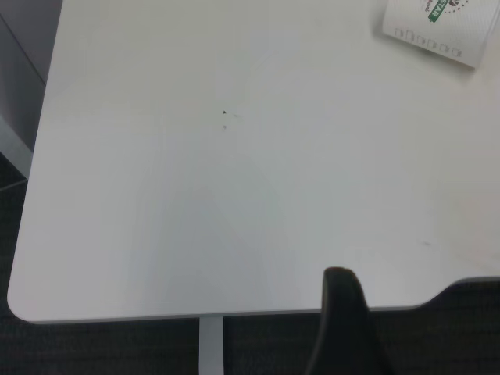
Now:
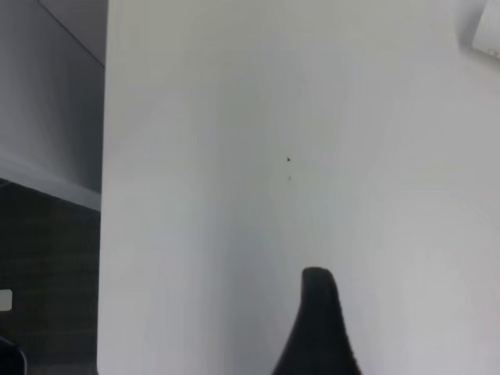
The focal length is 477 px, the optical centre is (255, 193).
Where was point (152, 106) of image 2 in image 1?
[100, 66]
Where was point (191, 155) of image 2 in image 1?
[134, 108]
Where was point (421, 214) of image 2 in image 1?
[345, 165]
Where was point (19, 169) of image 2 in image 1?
out of view
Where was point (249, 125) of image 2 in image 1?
[192, 86]
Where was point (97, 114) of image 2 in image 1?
[39, 107]
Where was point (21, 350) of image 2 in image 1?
out of view
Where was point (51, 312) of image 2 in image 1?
out of view
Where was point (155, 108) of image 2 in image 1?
[102, 68]
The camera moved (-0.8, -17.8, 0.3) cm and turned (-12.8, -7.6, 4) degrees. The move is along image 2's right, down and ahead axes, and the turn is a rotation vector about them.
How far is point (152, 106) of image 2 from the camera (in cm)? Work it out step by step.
Same point in image 1: (100, 66)
Lens distortion: small
With the camera's turn undone = (100, 66) rotated by (12.8, 7.6, -4) degrees = (145, -40)
Parallax in y = -40 - 106 = -146 px
Pixels from centre = -40 - 193 = -233 px
Depth = (focal length * move down - pixels from centre * move ahead) / parallax = (477 * (-17.8) - (-233) * 0.3) / (-146) = (-8490.6 - (-69.9)) / (-146) = -8420.7 / (-146) = 57.7 cm
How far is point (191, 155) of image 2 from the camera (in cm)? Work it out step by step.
Same point in image 1: (134, 108)
Lens distortion: small
With the camera's turn undone = (134, 108) rotated by (12.8, 7.6, -4) degrees = (184, 2)
Parallax in y = 2 - 155 = -153 px
Pixels from centre = 2 - 193 = -191 px
Depth = (focal length * move down - pixels from centre * move ahead) / parallax = (477 * (-17.8) - (-191) * 0.3) / (-153) = (-8490.6 - (-57.3)) / (-153) = -8433.3 / (-153) = 55.1 cm
